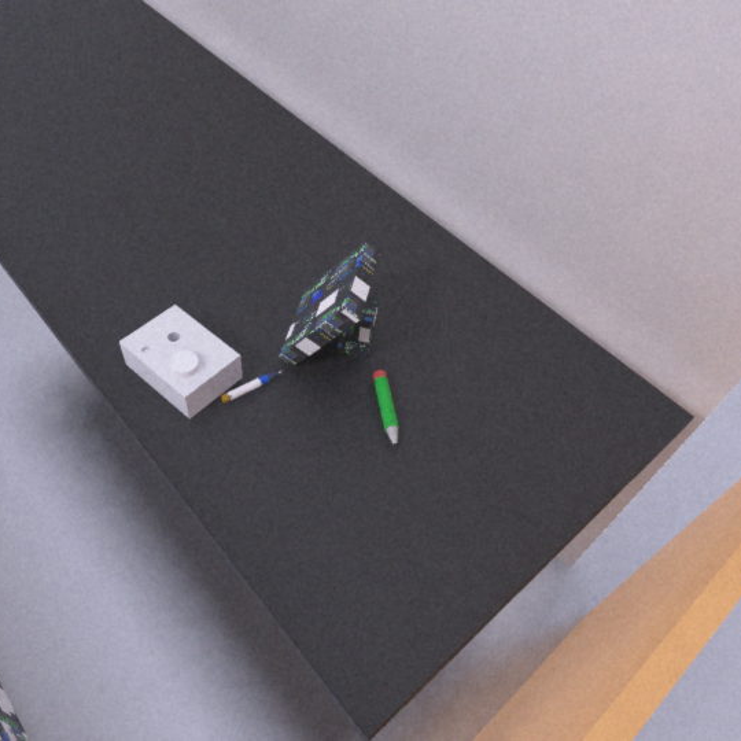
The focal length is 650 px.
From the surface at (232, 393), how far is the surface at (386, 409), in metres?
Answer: ~0.20 meters.
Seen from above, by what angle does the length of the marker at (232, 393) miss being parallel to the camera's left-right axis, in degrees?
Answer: ~36°.
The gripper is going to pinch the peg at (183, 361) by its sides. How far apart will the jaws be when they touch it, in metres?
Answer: ~0.04 meters.
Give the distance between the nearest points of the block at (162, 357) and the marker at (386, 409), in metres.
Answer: ~0.18 meters.
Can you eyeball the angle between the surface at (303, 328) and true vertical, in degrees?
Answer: ~34°.
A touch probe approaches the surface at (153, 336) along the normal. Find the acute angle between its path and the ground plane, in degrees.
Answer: ~90°.
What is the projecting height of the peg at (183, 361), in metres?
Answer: ~0.01 meters.
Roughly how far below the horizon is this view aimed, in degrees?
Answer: ~52°.
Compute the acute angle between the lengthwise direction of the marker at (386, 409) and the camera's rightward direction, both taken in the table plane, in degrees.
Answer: ~80°.
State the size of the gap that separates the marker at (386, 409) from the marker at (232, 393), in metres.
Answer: ~0.12 meters.
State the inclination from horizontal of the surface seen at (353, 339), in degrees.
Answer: ~90°.
